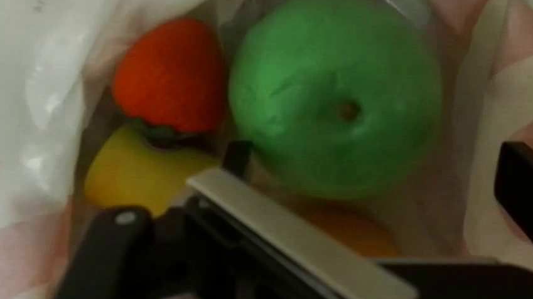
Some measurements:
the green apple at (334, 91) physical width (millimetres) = 72
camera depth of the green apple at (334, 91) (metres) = 0.152
